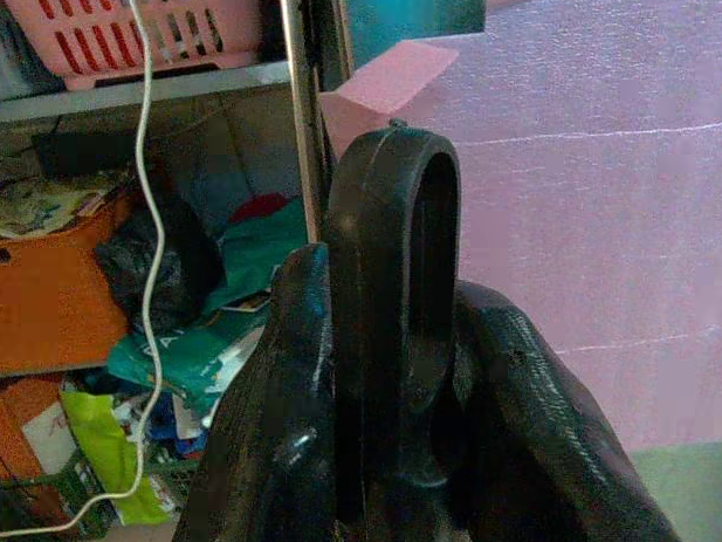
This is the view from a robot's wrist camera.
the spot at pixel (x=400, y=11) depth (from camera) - 263 mm
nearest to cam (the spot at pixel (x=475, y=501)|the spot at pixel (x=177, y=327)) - the spot at pixel (x=475, y=501)
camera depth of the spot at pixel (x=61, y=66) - 489 mm
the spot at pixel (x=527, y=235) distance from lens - 319 mm
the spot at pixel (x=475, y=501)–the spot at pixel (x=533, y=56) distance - 270 mm
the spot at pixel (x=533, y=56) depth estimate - 270 mm
